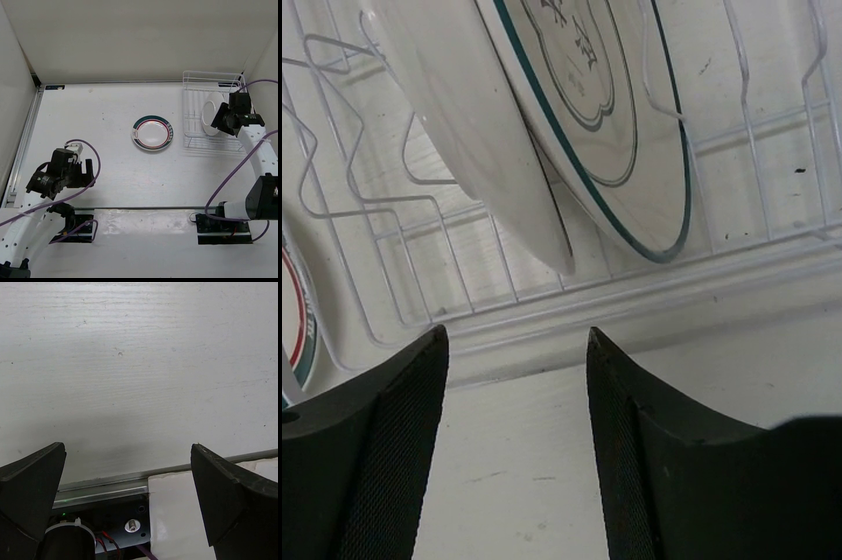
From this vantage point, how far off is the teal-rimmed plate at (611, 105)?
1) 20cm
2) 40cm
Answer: 1
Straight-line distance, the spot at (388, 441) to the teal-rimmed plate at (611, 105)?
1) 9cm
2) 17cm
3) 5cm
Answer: 2
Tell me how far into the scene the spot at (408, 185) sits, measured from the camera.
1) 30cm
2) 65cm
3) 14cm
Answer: 1
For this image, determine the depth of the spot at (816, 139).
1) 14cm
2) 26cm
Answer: 2
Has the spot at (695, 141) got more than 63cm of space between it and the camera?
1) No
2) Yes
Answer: 1
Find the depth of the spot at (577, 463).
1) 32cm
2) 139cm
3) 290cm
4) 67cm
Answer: 1
